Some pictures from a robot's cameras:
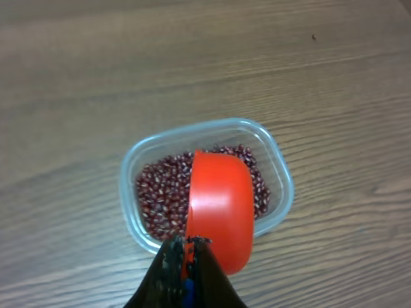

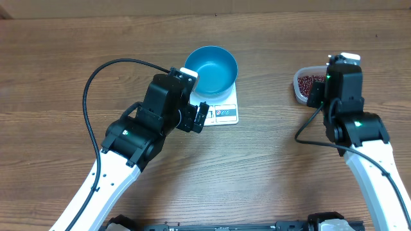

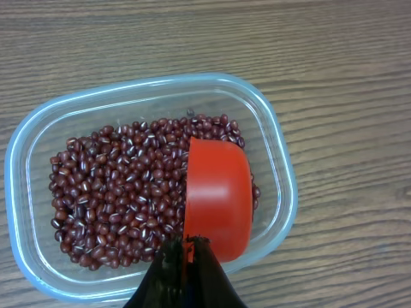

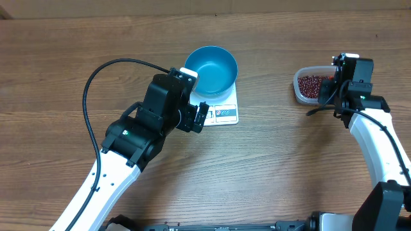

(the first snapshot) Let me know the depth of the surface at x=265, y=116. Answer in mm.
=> Approx. 387 mm.
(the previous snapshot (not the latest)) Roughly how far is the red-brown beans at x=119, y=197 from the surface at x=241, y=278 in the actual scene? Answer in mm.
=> Approx. 120 mm.
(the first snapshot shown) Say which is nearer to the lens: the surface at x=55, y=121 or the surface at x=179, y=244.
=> The surface at x=179, y=244.
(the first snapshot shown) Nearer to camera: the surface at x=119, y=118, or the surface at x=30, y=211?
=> The surface at x=30, y=211.
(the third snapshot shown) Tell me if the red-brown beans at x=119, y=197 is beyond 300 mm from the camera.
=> No.
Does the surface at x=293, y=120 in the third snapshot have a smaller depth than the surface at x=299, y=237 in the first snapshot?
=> Yes.
